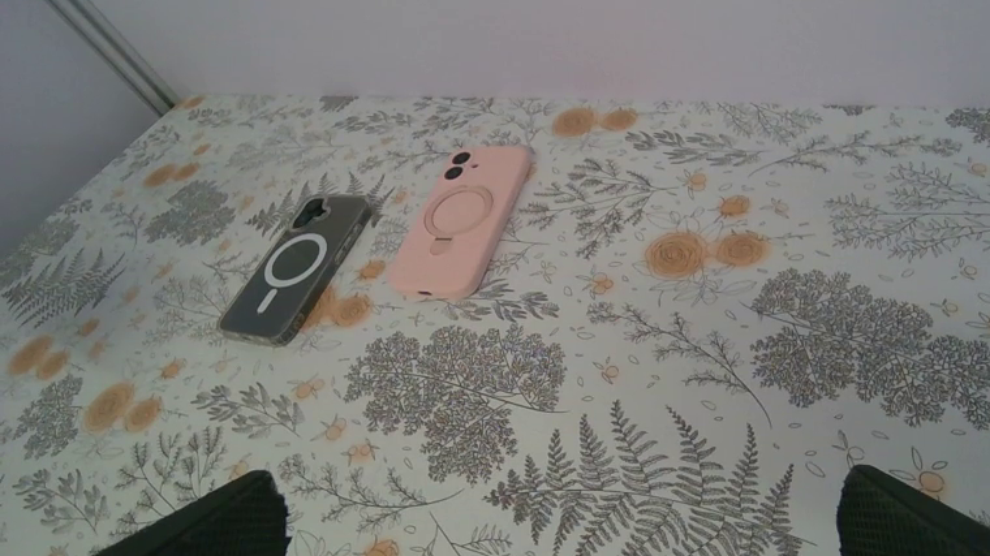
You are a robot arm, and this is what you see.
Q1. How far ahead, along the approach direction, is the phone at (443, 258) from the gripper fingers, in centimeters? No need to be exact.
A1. ~31 cm

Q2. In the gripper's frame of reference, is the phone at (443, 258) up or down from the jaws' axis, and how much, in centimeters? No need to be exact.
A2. 7 cm down

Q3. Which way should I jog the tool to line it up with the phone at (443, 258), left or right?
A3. left

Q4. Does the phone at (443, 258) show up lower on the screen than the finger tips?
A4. no

